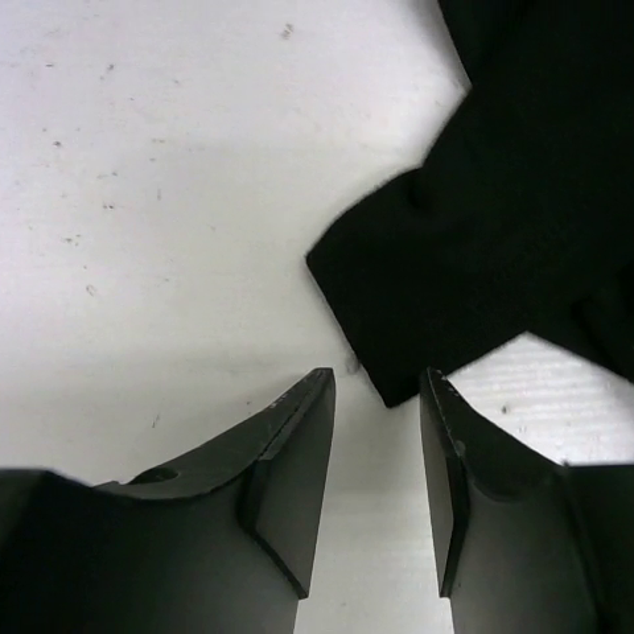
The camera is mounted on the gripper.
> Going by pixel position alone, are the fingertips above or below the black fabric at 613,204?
below
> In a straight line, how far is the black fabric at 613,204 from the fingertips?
89 mm
